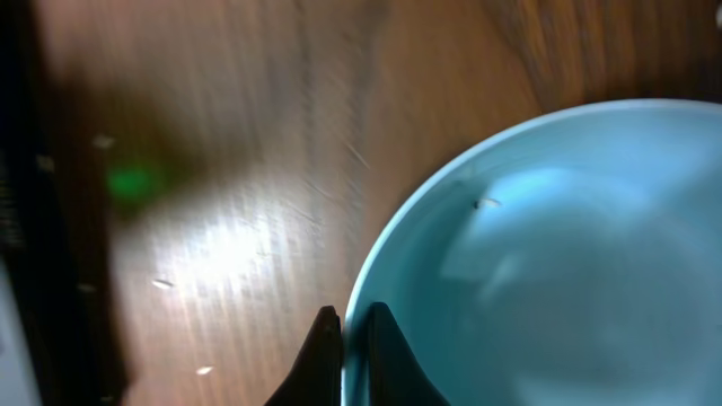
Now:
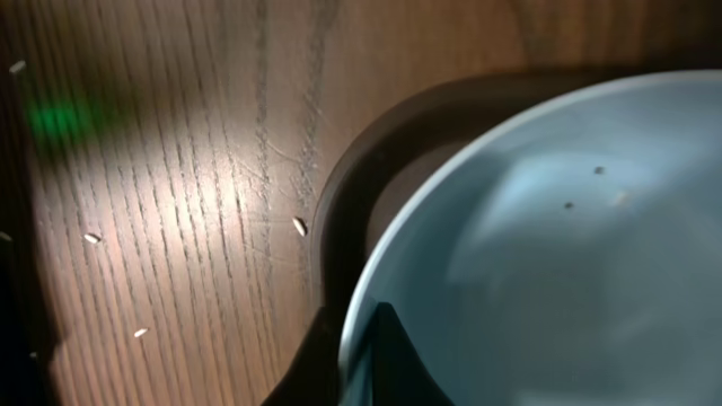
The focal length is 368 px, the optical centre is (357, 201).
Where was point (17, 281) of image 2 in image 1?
[93, 328]
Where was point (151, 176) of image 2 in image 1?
[215, 225]
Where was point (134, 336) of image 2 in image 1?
[198, 374]
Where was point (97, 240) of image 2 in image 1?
[167, 286]
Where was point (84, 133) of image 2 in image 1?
[153, 192]
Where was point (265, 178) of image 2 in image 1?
[316, 220]
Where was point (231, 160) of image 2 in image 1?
[285, 206]
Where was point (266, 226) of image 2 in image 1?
[318, 262]
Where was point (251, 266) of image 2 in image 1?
[304, 301]
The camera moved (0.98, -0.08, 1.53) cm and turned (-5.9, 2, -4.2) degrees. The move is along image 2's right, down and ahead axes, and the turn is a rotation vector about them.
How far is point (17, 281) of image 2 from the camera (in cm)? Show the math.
In image 1: (93, 328)
Lens distortion: small
Corrected for the turn = (93, 328) rotated by (5.9, -2, 4.2) degrees = (73, 270)
Parallax in x = 73 - 17 = 56 px
Pixels from centre = 73 - 357 = -284 px
Depth = (focal length * move right - pixels from centre * move ahead) / parallax = (368 * 0.98 - (-284) * 1.53) / 56 = (360.64 - (-434.52)) / 56 = 795.16 / 56 = 14.2 cm
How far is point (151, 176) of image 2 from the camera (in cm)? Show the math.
In image 1: (215, 225)
Lens distortion: small
Corrected for the turn = (215, 225) rotated by (5.9, -2, 4.2) degrees = (200, 176)
Parallax in x = 200 - 151 = 49 px
Pixels from centre = 200 - 357 = -157 px
Depth = (focal length * move right - pixels from centre * move ahead) / parallax = (368 * 0.98 - (-157) * 1.53) / 49 = (360.64 - (-240.21)) / 49 = 600.85 / 49 = 12.3 cm
